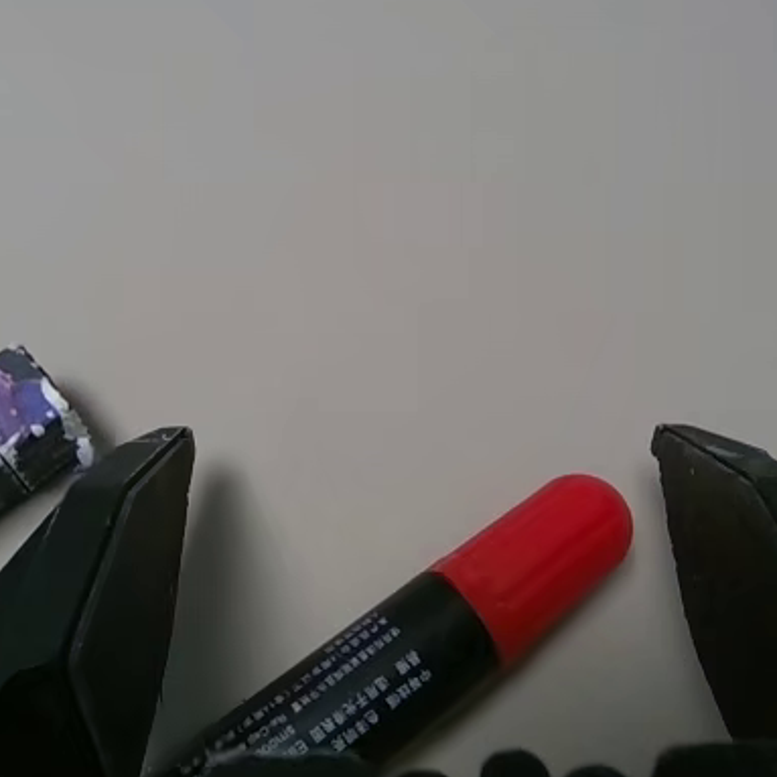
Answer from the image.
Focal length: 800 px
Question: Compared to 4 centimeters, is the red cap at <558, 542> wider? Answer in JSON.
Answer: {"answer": false}

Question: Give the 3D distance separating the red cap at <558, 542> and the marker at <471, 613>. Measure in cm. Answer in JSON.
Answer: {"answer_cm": 1.8}

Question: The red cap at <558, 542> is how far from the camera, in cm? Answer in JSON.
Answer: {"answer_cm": 11.9}

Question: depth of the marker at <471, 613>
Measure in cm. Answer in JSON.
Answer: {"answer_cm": 11.1}

